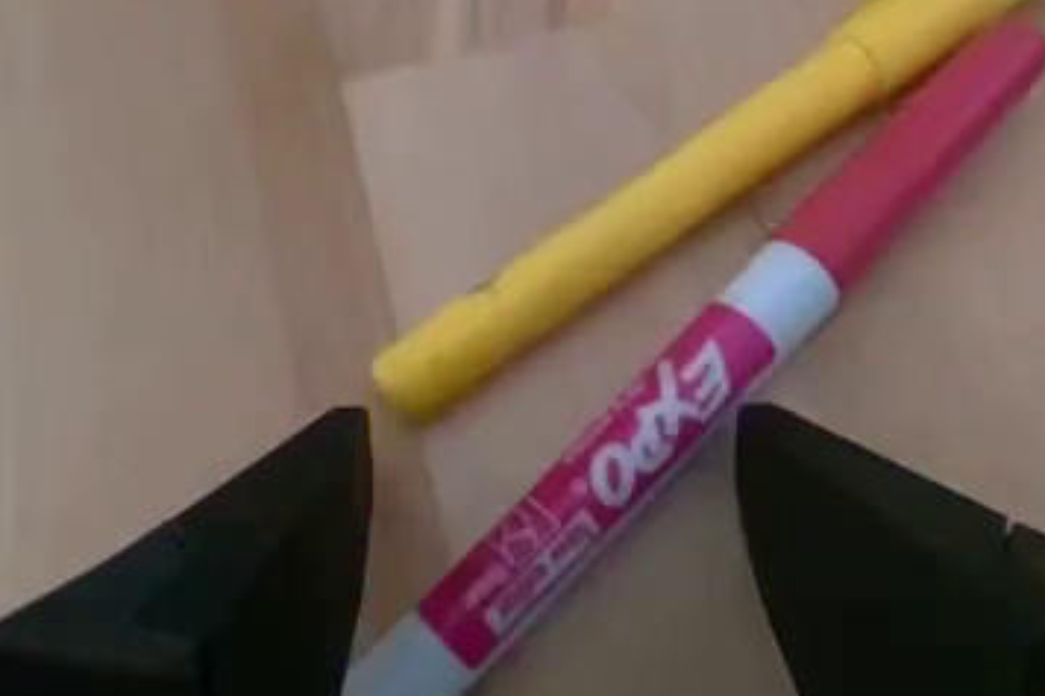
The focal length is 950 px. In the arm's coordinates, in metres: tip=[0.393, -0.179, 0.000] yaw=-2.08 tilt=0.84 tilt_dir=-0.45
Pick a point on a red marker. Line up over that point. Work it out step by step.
Red marker: at (638, 447)
Where the gripper would land: (562, 455)
Offset right in the picture ≈ 0.008 m
Offset up in the picture ≈ 0.000 m
Picture right, in the arm's axes = (cos(yaw), sin(yaw)) = (cos(-2.08), sin(-2.08)) = (-0.487, -0.873)
Picture up, in the arm's axes = (-sin(yaw), cos(yaw)) = (0.873, -0.487)
Move = offset right * picture right + offset up * picture up = 0.008 * (-0.487, -0.873) + 0.000 * (0.873, -0.487) = (-0.004, -0.007) m
Target = tip + move = (0.393, -0.179) + (-0.004, -0.007) = (0.389, -0.186) m
Distance to move = sqrt((-0.004)^2 + (-0.007)^2) = 0.008 m
Lined up before moving (within 0.02 m)? 0.008 < 0.02, so yes
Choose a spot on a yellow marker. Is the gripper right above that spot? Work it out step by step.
Yellow marker: at (791, 104)
Where the gripper would land: (562, 455)
Offset right in the picture ≈ 0.031 m
Offset up in the picture ≈ 0.045 m
Picture right, in the arm's axes = (cos(yaw), sin(yaw)) = (cos(-2.08), sin(-2.08)) = (-0.487, -0.873)
Picture up, in the arm's axes = (-sin(yaw), cos(yaw)) = (0.873, -0.487)
Move = offset right * picture right + offset up * picture up = 0.031 * (-0.487, -0.873) + 0.045 * (0.873, -0.487) = (0.024, -0.049) m
Target = tip + move = (0.393, -0.179) + (0.024, -0.049) = (0.417, -0.228) m
Distance to move = sqrt(0.024^2 + (-0.049)^2) = 0.055 m
Lined up (within 0.02 m)? 0.055 >= 0.02, so no
